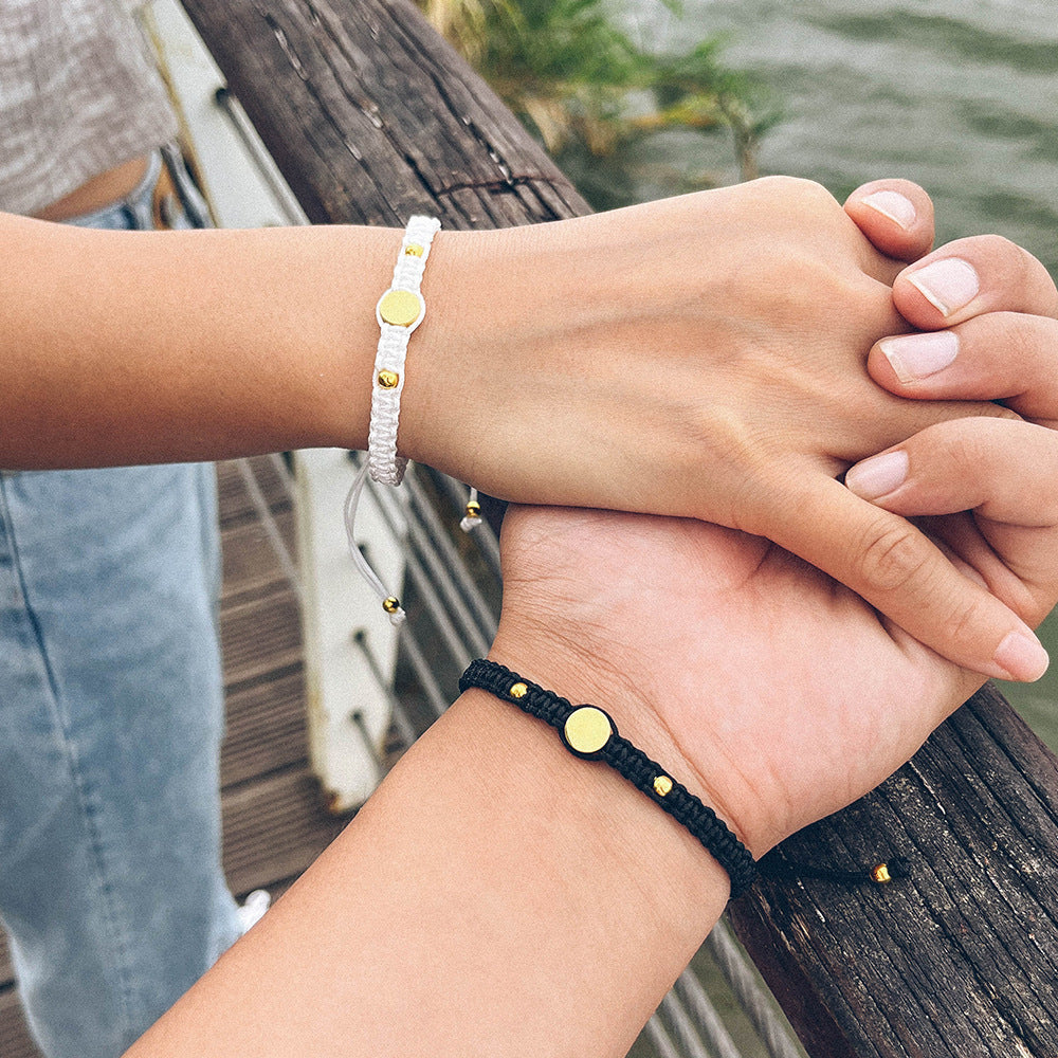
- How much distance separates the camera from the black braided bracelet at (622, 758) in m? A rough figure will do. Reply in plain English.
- It's about 0.27 m away.
